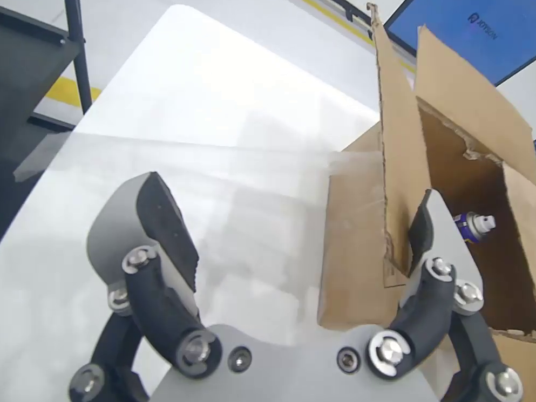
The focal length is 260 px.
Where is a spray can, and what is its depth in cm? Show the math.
Pixel: (469, 225)
Opposite edges: (470, 212), (483, 236)
Size in the image = √((483 − 470)² + (236 − 212)²) = 27 px
Physical size ≈ 3.6 cm
Depth = focal length × physical size / size in the image = 260 × 3.6 / 27 = 34.7 cm
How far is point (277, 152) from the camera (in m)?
0.37
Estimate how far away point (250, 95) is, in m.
0.39
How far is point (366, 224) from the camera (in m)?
0.28
